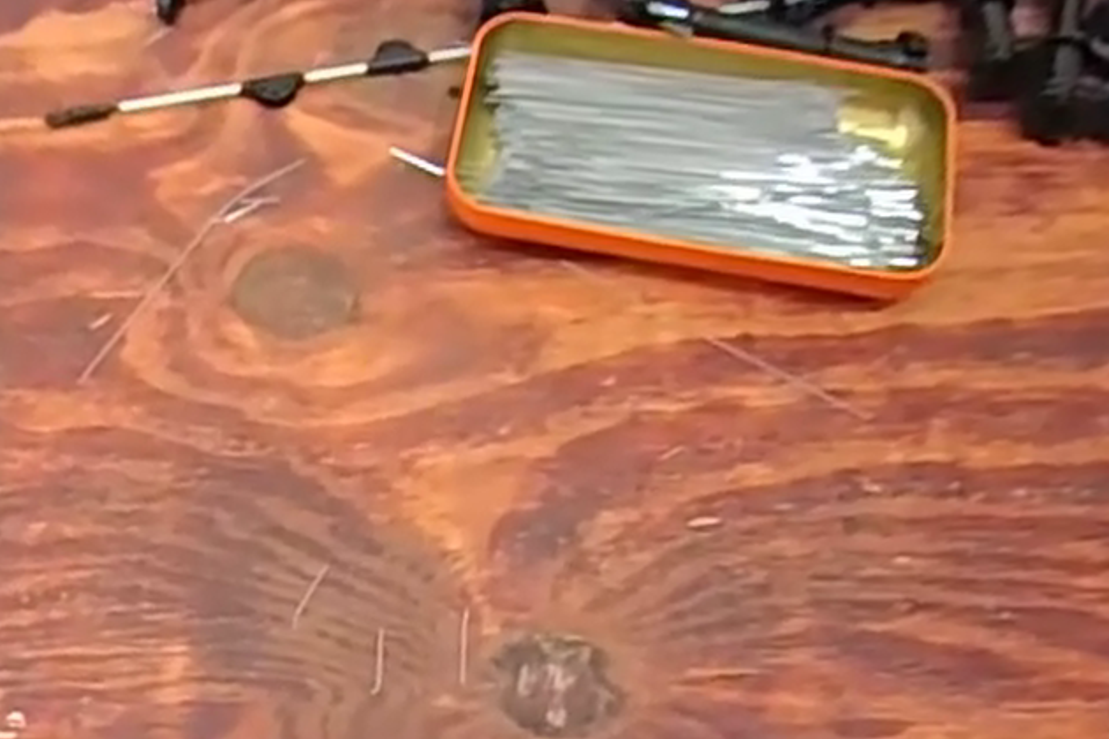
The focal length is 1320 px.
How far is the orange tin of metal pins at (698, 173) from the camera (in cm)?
39.0
